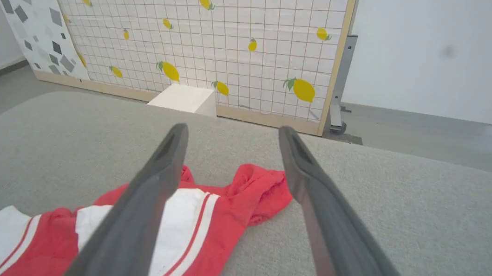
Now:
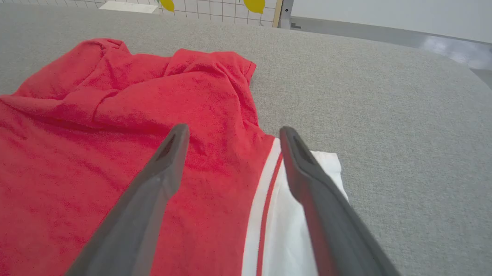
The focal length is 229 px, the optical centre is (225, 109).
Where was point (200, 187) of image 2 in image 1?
out of view
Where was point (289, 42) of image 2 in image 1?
[345, 166]
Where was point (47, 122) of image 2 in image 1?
hidden
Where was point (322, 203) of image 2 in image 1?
on the gripper
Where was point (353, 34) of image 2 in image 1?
[413, 123]
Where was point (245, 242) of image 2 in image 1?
out of view
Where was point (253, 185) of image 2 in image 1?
out of view
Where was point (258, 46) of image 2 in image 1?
hidden
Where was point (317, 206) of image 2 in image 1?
on the gripper
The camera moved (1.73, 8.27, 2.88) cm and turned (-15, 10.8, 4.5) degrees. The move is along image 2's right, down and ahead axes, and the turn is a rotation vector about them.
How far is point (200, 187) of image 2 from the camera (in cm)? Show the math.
Match in image 1: out of view, so can't triangulate
Estimated depth ≈ 18.4 cm
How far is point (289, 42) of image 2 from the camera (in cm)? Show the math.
Match in image 1: (345, 166)
Lens distortion: small
Without the rotation = (345, 166) rotated by (15, -10.8, -4.5) degrees = (294, 96)
Shift in y = 96 − 42 = 54 px
Pixels from centre = 96 − 109 = -13 px
Depth = (focal length × move down − pixels from centre × move ahead) ÷ shift = (229 × 8.27 − (-13) × 2.88) ÷ 54 = (1893.83 − (-37.44)) ÷ 54 = 1931.27 ÷ 54 = 35.8 cm
